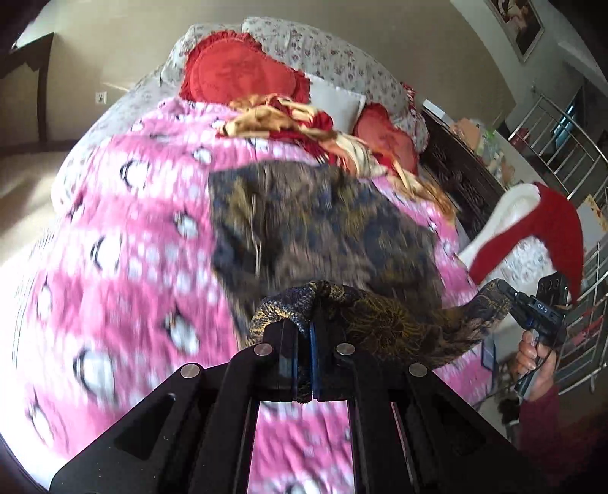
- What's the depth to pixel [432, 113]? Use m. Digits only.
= 1.234
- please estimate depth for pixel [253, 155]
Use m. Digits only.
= 0.384
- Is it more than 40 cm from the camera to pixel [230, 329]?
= no
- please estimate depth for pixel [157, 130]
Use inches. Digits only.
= 14.9
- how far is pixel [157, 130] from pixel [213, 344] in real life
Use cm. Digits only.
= 43.2
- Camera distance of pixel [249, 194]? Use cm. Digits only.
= 31.3
